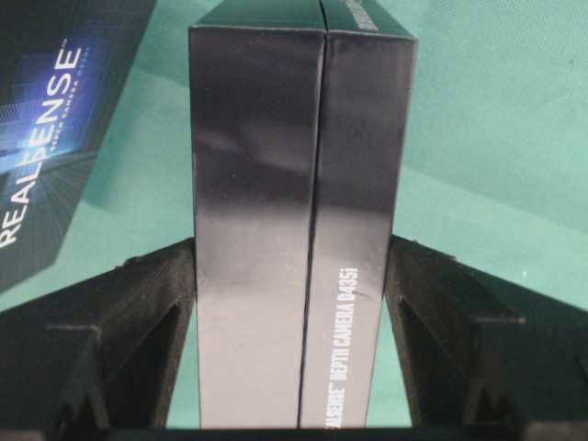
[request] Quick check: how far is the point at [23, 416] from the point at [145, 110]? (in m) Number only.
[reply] 0.225
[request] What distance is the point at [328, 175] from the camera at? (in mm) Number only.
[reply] 135
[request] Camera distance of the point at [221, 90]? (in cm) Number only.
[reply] 12.3
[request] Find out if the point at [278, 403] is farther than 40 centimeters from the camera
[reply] No.
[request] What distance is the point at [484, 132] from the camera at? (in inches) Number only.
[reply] 10.9
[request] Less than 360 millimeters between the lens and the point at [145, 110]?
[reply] Yes.
